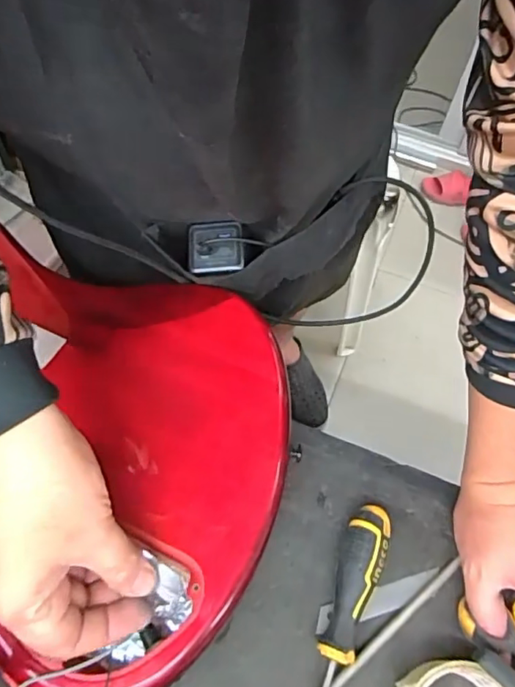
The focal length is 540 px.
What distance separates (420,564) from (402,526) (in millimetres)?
32

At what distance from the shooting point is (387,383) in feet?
4.44

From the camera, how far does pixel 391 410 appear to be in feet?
4.38

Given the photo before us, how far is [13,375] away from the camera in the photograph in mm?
295

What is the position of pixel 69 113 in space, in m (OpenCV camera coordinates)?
(-0.103, -0.128, 0.292)

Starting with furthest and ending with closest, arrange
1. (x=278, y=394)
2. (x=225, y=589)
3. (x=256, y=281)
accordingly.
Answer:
1. (x=256, y=281)
2. (x=278, y=394)
3. (x=225, y=589)

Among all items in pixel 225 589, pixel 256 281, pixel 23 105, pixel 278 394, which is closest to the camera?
pixel 23 105

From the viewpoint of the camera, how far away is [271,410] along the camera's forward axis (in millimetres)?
433

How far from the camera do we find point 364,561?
41.0cm

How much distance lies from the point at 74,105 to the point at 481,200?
0.793 feet

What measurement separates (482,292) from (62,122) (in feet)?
0.93

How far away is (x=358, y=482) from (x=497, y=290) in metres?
0.21

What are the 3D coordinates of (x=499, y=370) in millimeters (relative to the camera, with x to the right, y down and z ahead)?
(167, 17, 366)

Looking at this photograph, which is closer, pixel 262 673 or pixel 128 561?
pixel 128 561

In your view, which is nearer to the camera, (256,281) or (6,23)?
(6,23)

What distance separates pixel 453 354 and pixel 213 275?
3.278 feet

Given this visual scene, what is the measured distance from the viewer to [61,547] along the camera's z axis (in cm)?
29.7

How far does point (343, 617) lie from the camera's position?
0.40m

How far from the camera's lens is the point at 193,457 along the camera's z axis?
0.41 meters

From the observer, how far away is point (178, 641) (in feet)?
1.18

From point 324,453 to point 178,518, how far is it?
0.499 ft

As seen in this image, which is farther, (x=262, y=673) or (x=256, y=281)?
(x=256, y=281)

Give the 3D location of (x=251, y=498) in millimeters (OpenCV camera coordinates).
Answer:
(-3, 109, 396)
